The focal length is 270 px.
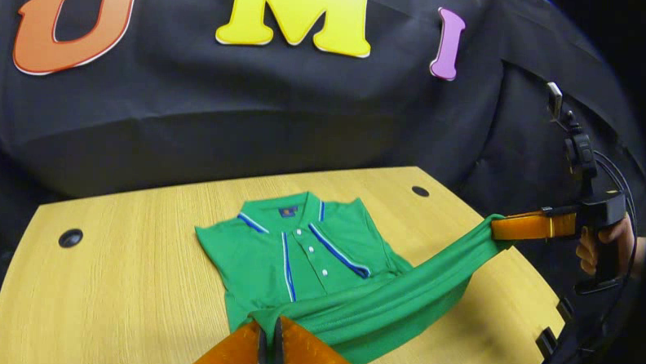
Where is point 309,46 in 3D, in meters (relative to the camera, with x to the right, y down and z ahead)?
(-0.012, -0.336, 0.498)

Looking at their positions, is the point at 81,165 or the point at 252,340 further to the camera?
the point at 81,165

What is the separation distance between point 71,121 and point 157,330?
472mm

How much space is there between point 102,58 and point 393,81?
651 millimetres

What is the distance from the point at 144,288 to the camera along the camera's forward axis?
0.26 metres

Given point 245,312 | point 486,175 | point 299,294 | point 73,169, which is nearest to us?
point 245,312

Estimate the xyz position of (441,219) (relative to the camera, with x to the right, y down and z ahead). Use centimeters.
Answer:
(29.3, 9.0, 58.8)

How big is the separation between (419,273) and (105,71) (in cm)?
58.9

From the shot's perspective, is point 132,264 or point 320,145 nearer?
point 132,264

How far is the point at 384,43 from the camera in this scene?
1.796ft

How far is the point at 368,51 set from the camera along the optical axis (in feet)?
1.79

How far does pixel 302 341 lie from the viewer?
0.11 metres

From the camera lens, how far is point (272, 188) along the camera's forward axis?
0.57m

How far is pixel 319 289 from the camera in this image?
33.3 cm

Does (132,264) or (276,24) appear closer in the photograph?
(132,264)

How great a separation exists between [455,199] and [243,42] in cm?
70.2

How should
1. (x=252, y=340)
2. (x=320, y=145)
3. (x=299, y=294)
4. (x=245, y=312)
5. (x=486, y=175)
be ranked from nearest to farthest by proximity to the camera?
(x=252, y=340) → (x=245, y=312) → (x=299, y=294) → (x=320, y=145) → (x=486, y=175)

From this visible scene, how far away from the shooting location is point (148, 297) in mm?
252

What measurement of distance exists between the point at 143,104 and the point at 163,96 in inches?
1.71

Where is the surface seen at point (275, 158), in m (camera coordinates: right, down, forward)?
(-0.110, -0.063, 0.606)

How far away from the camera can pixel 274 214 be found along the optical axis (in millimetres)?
483

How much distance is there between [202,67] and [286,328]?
50.5cm

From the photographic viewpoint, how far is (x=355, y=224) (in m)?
0.49
